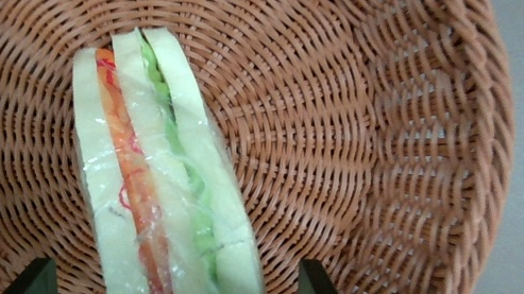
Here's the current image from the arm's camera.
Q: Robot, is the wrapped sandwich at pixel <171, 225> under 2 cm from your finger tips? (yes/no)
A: no
